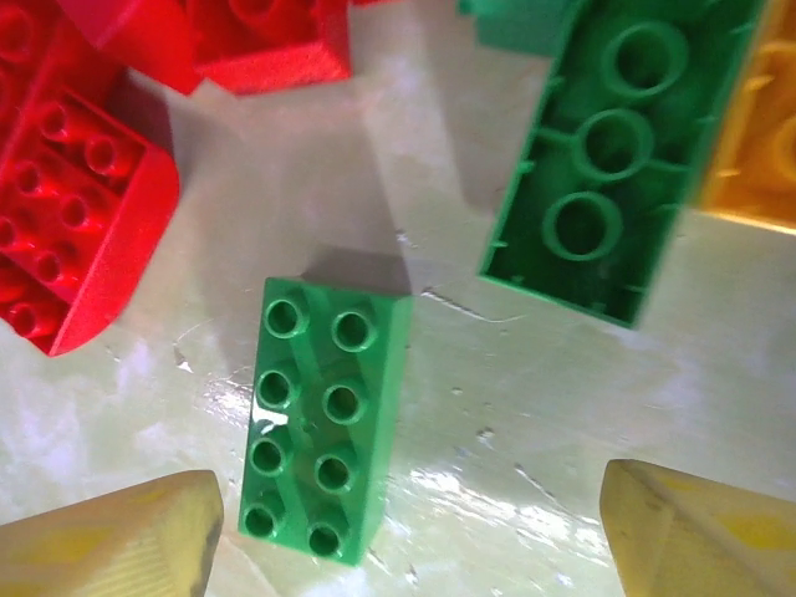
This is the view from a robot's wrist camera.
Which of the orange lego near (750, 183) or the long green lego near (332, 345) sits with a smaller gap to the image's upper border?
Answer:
the orange lego
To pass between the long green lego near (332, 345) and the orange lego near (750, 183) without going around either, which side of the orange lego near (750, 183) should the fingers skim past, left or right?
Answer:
left
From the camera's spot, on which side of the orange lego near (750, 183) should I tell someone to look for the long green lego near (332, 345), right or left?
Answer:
left
